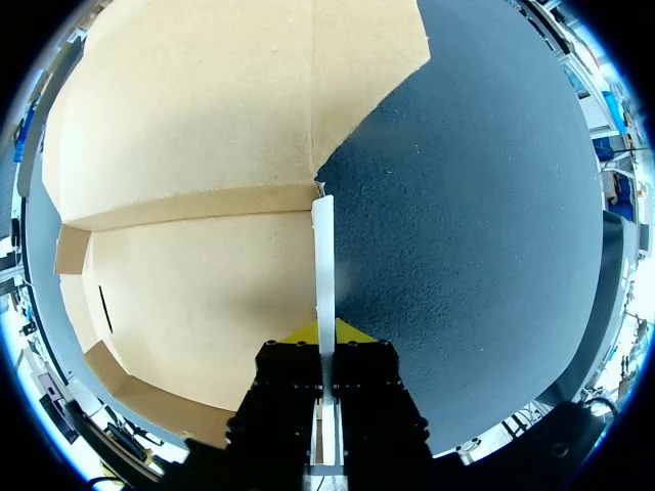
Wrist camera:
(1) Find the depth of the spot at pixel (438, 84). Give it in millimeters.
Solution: Roughly 92 millimeters.
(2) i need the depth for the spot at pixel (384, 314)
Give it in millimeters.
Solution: Approximately 106 millimeters.
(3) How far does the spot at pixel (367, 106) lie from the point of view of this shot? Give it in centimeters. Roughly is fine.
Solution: It's roughly 9 centimeters from the lens.
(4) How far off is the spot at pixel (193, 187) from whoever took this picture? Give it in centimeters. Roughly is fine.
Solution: Close to 10 centimeters.
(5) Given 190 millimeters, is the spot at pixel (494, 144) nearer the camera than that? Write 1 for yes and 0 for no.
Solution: 1
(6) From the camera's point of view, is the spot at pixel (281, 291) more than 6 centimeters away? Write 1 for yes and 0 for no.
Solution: 1
